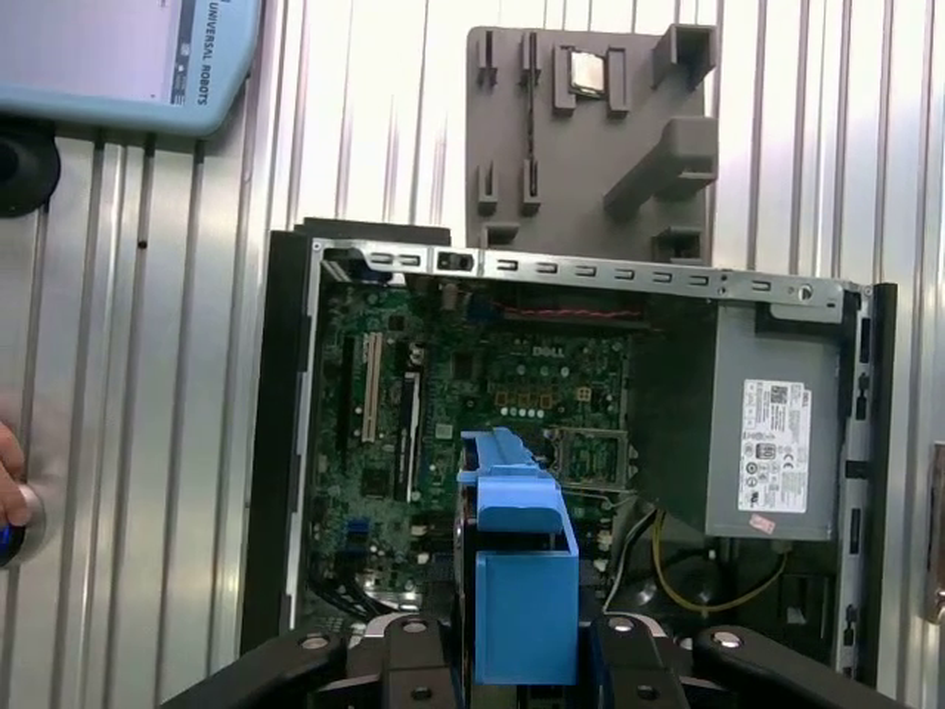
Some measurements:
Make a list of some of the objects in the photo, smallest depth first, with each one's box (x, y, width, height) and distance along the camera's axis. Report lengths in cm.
- gray power supply: [638, 303, 204, 238]; 34.5 cm
- green motherboard: [307, 285, 326, 321]; 46.8 cm

